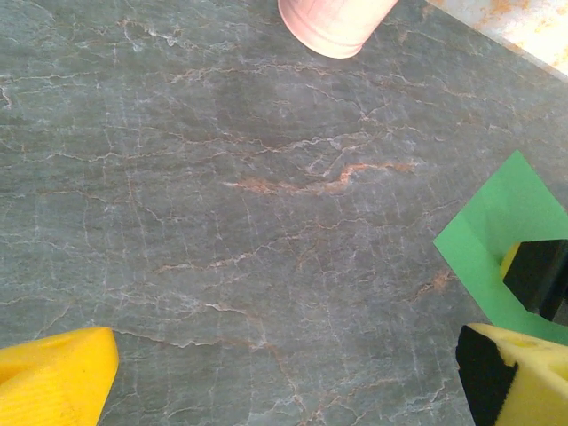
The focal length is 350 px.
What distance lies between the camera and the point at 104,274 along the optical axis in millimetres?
186

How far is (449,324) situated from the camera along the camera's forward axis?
26.6 cm

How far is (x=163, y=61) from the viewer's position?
0.806ft

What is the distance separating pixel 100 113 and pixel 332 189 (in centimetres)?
16.5

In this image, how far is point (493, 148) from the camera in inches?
14.60

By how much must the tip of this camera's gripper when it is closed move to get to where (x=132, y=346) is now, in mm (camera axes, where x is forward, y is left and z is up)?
(86, 77, -34)

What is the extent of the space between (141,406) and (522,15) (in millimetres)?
591

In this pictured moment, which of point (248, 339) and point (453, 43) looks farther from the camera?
point (453, 43)

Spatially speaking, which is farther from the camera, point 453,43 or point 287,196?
point 453,43

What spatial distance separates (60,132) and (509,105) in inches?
18.32

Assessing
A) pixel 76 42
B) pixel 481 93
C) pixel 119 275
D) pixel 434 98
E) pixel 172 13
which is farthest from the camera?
pixel 481 93

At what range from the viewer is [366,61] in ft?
1.102

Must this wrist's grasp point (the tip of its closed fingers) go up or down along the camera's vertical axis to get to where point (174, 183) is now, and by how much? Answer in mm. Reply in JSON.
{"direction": "up", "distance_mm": 54}

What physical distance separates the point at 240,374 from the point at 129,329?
6.5 cm

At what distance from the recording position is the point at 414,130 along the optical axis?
0.329 meters

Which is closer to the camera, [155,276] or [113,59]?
[155,276]

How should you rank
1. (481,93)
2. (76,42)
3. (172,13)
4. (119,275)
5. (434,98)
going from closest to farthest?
(119,275) < (76,42) < (172,13) < (434,98) < (481,93)

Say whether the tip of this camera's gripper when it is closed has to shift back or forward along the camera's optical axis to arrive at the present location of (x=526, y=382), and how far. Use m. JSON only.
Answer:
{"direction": "back", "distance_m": 0.026}

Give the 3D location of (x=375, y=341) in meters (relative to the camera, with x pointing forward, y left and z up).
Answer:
(0.236, -0.065, -0.087)

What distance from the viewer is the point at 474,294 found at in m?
0.287

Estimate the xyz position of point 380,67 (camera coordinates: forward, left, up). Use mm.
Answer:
(341, -99, 144)

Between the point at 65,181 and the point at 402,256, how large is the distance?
234 millimetres

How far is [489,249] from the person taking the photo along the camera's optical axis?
31.4 cm

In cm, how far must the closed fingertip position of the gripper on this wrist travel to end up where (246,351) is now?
11.8

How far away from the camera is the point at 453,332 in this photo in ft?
0.872

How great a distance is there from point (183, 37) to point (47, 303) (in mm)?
202

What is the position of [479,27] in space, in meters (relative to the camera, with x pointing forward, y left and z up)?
(0.467, -0.270, 0.253)
